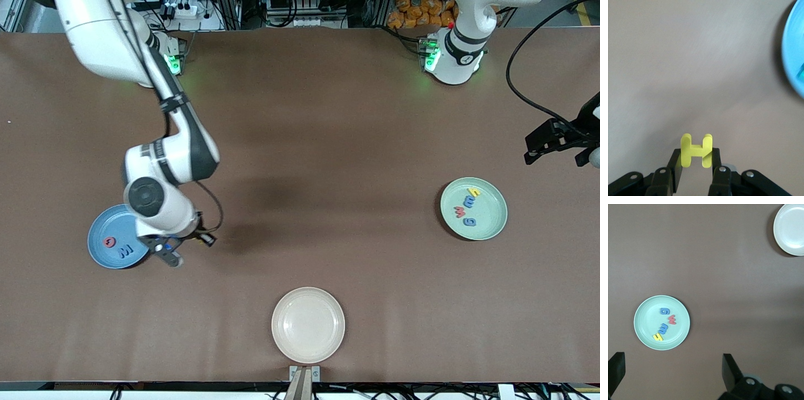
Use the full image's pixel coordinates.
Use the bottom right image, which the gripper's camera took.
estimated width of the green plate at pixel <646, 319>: 20.0cm
